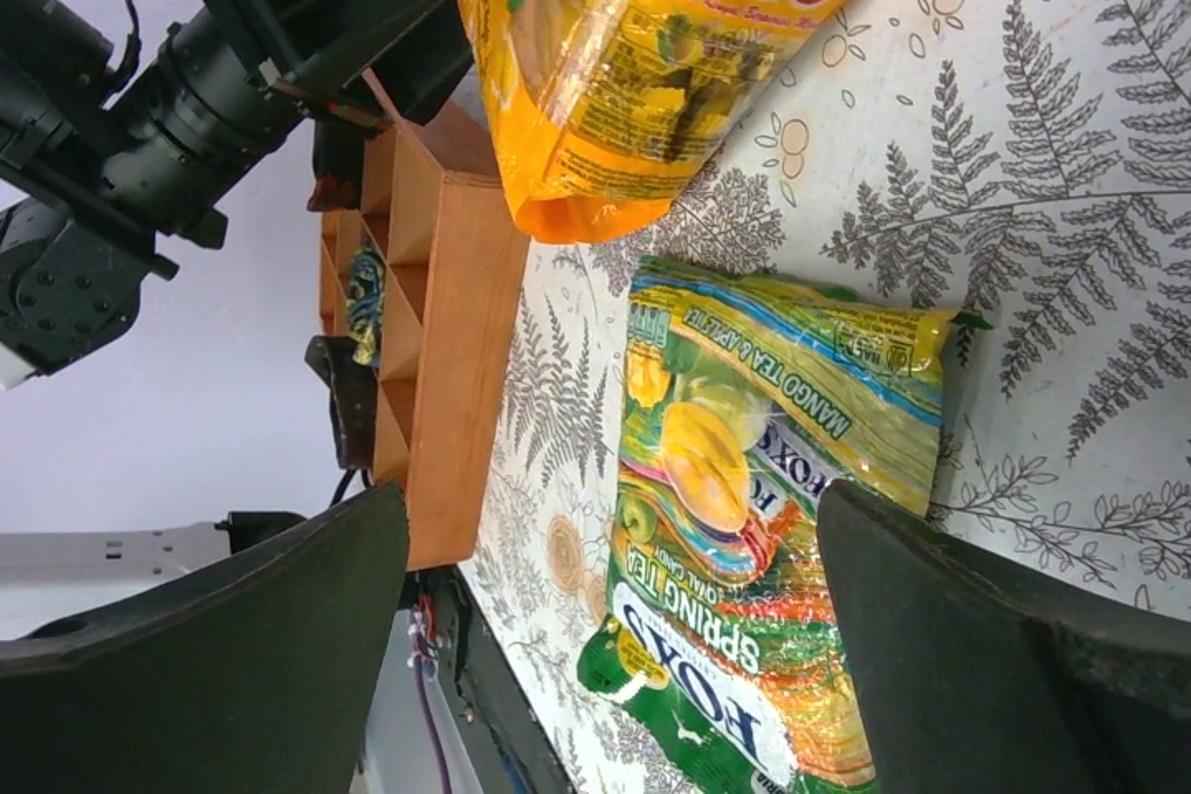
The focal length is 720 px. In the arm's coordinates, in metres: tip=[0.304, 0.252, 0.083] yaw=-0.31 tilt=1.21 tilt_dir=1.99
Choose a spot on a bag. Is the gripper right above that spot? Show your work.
Bag: at (781, 376)
Where the gripper would land: (796, 468)
Offset right in the image ≈ -0.007 m
Offset up in the image ≈ 0.022 m
Image right, in the arm's axes = (cos(yaw), sin(yaw)) = (cos(-0.31), sin(-0.31)) = (0.952, -0.305)
Image up, in the arm's axes = (-sin(yaw), cos(yaw)) = (0.305, 0.952)
Move = offset right × image right + offset up × image up = -0.007 × (0.952, -0.305) + 0.022 × (0.305, 0.952) = (0.000, 0.023) m
Target = tip + move = (0.304, 0.252) + (0.000, 0.023) = (0.304, 0.275) m
Length of the move = √(0.000² + 0.023²) = 0.023 m
Lined up (within 0.02 m)? 0.023 ≥ 0.02, so no
